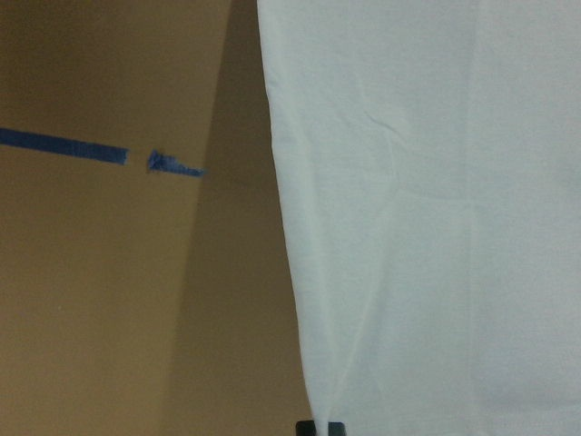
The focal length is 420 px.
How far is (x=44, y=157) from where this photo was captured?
0.256 m

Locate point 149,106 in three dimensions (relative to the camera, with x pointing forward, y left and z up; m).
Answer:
(0.255, 0.086, 0.069)

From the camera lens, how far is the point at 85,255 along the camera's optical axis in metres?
0.266

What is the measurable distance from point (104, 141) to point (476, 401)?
299 mm

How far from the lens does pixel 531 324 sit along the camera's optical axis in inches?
11.22

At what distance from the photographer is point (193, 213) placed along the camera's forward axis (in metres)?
0.265

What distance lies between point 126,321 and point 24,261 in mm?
73

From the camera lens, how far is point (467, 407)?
291mm

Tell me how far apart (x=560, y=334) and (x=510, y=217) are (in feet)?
0.297

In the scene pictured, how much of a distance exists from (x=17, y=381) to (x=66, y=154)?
15.3 cm

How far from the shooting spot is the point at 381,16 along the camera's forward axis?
252 mm

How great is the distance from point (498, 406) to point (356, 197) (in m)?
0.184

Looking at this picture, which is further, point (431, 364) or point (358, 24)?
point (431, 364)

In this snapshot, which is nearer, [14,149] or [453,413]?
[14,149]

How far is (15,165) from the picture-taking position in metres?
0.256

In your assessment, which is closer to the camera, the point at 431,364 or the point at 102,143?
the point at 102,143

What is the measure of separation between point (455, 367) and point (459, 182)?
0.409 ft

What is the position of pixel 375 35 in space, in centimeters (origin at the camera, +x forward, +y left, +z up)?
(25.3, -5.1, 11.1)

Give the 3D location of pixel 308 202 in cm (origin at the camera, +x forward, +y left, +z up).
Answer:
(23.0, -0.9, 1.0)

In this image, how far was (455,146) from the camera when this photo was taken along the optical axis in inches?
10.45

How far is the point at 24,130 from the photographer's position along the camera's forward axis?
0.253m
